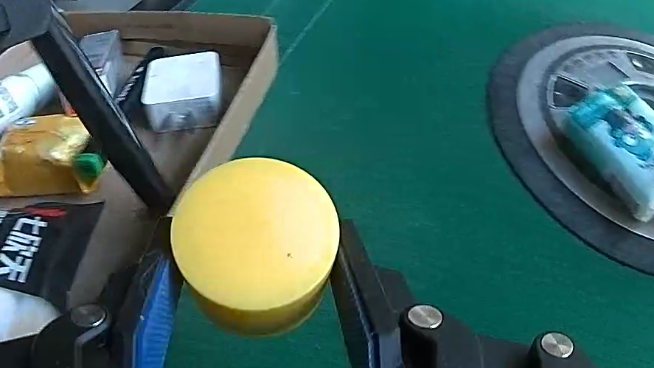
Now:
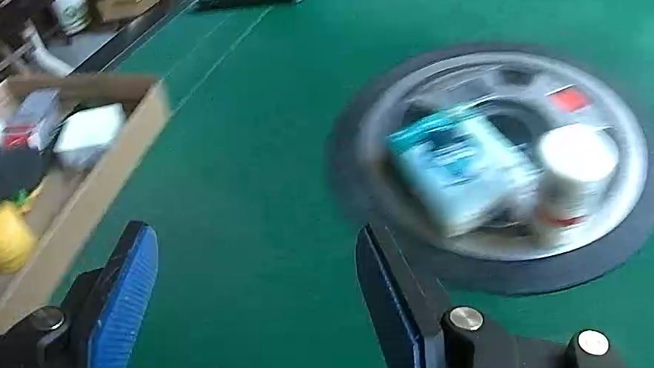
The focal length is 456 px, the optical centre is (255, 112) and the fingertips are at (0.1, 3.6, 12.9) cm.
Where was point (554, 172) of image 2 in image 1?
out of view
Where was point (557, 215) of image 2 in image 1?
out of view
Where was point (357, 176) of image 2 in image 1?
[526, 149]
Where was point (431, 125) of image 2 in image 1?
[605, 102]
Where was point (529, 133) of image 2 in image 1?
out of view
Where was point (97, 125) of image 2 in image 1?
[193, 74]
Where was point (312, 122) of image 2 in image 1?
[448, 87]
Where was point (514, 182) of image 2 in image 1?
out of view
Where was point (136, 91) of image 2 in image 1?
[247, 33]
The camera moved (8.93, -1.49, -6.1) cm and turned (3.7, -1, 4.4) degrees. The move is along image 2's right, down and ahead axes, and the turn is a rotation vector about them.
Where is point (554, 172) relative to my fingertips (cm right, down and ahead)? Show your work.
Match in image 1: out of view, so can't triangulate
Depth by eye ≈ 15.9 cm
Right of the camera ≈ 12.5 cm
Down from the camera ≈ 2.5 cm
From the fingertips = (right, down, depth) − fingertips = (12.5, 2.5, 15.9) − (0.1, 3.6, 12.9) = (12.4, -1.1, 3.0) cm
Between the fingers? no
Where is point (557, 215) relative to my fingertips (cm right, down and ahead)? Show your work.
Match in image 1: out of view, so can't triangulate
Depth by eye ≈ 17.0 cm
Right of the camera ≈ 13.7 cm
Down from the camera ≈ 4.7 cm
From the fingertips = (right, down, depth) − fingertips = (13.7, 4.7, 17.0) − (0.1, 3.6, 12.9) = (13.6, 1.1, 4.1) cm
Between the fingers? no
